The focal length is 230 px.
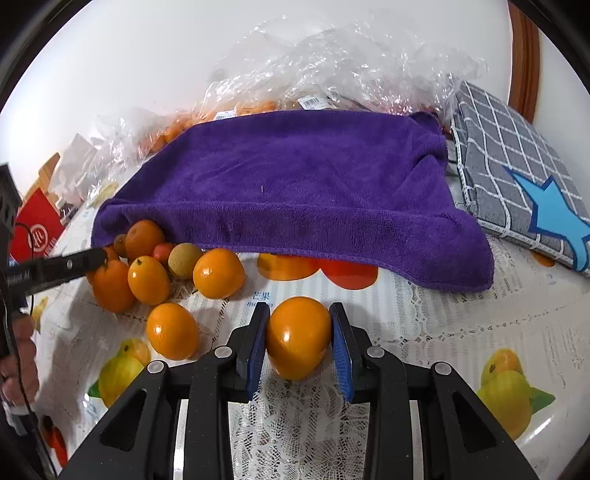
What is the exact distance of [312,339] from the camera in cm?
9.5

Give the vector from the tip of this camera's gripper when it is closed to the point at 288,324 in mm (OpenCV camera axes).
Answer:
(-6, -4, -31)

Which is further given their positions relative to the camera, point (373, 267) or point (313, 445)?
point (373, 267)

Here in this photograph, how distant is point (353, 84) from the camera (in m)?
0.279

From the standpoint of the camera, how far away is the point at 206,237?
164 mm

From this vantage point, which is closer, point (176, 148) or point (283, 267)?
point (283, 267)

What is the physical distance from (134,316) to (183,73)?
1.673 feet

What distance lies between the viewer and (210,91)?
33.8 centimetres

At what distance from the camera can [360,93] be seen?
0.911 ft

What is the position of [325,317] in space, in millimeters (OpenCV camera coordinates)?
(12, 31, 104)

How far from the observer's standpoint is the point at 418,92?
229 millimetres

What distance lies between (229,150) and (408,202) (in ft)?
0.785

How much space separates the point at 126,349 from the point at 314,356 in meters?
0.138

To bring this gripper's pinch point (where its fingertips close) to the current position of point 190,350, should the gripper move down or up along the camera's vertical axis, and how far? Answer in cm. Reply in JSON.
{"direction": "down", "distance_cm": 2.0}

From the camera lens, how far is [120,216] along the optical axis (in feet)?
0.588

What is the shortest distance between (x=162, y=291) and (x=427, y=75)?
383mm

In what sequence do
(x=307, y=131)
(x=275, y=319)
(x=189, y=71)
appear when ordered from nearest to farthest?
(x=275, y=319) → (x=307, y=131) → (x=189, y=71)

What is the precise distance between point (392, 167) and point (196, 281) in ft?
0.669

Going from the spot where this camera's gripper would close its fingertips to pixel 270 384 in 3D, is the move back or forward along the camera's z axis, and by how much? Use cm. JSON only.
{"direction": "back", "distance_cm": 2.4}

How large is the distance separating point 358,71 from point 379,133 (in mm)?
151

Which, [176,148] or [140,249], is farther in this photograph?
[176,148]

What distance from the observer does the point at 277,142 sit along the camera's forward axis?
273mm

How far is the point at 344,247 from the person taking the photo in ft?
0.461

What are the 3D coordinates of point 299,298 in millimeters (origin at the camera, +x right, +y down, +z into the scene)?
(0, 23, 110)

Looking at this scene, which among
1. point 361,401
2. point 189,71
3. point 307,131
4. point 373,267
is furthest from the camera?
point 189,71

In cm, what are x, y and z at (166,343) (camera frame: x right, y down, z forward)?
(-7.3, 5.1, 10.2)

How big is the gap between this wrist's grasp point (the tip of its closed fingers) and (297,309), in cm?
2.8
